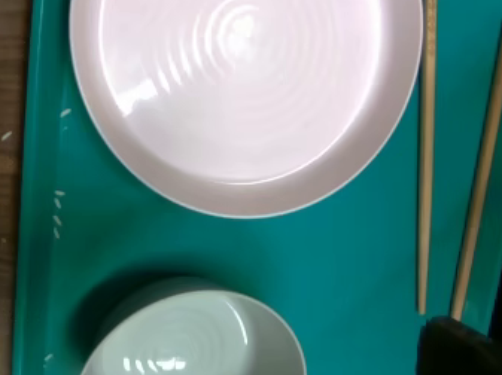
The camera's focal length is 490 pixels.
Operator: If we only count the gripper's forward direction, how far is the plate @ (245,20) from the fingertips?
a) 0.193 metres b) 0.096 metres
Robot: a)
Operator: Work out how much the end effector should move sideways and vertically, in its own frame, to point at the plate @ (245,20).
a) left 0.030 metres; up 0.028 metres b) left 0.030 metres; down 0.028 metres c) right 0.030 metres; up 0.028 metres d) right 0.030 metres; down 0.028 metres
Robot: c)
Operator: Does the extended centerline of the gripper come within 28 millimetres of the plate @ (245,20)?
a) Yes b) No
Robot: b)
